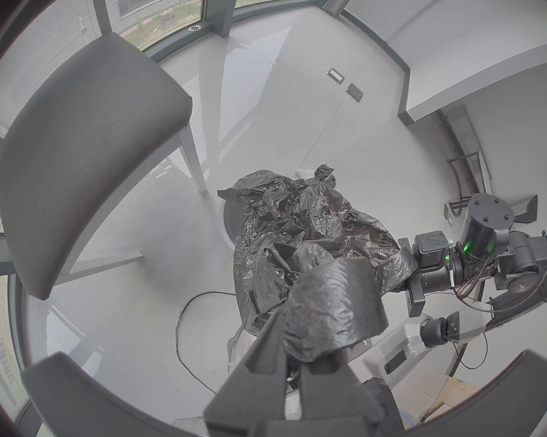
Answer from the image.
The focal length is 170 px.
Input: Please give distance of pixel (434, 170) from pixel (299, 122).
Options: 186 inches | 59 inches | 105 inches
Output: 59 inches
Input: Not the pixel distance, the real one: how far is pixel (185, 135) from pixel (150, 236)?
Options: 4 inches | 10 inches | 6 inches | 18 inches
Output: 18 inches
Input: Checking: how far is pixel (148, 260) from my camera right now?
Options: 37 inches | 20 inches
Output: 20 inches
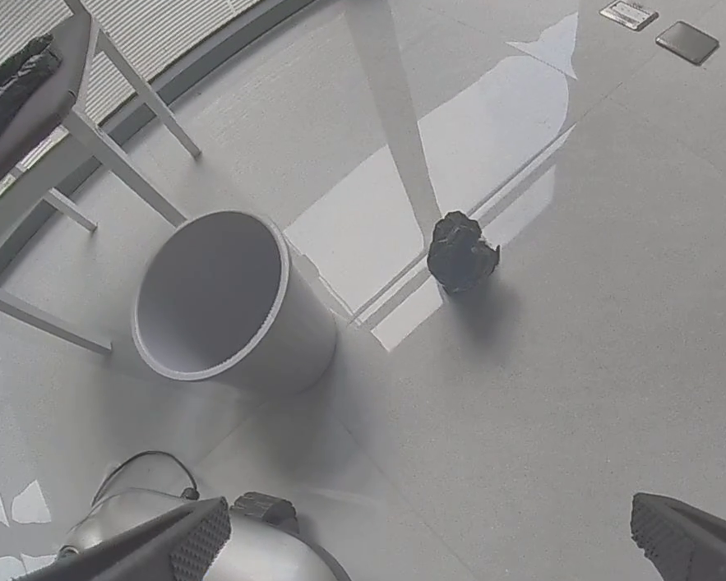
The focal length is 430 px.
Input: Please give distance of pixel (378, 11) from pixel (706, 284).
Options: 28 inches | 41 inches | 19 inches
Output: 41 inches
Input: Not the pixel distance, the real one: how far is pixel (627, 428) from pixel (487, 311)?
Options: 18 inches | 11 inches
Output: 11 inches
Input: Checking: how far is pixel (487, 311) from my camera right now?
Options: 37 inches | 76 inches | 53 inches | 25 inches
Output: 25 inches
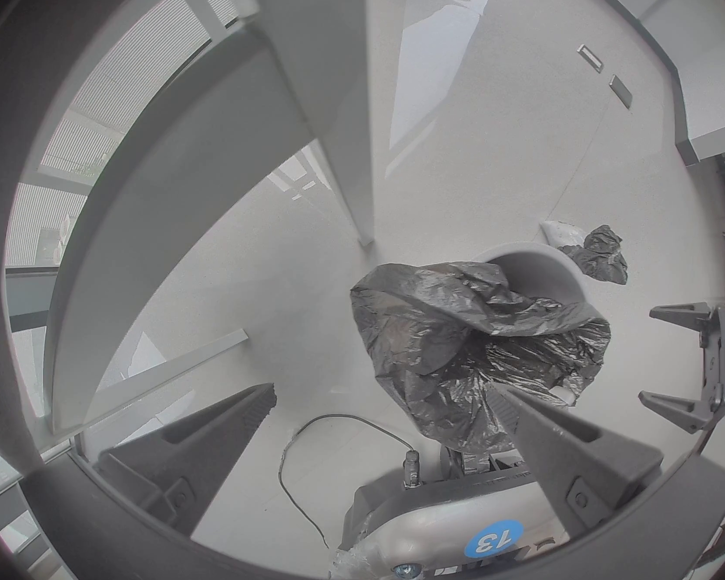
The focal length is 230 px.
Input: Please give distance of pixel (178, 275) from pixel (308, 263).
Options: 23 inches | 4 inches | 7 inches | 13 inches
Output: 13 inches
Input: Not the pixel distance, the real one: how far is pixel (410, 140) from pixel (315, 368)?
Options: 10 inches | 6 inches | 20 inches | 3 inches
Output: 20 inches
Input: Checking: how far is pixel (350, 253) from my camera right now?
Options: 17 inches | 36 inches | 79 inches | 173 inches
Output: 17 inches
